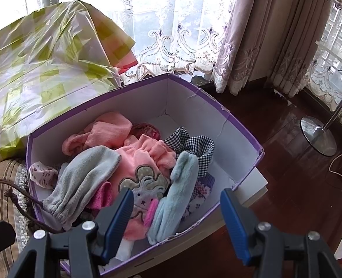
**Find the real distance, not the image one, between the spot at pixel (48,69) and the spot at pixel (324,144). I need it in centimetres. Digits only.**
171.4

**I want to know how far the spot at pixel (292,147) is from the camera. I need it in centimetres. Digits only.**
108.3

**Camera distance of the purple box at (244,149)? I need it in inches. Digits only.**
10.9

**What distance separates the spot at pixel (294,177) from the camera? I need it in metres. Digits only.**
0.926

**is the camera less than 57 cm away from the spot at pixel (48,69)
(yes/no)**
yes

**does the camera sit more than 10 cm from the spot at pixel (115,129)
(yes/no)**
yes

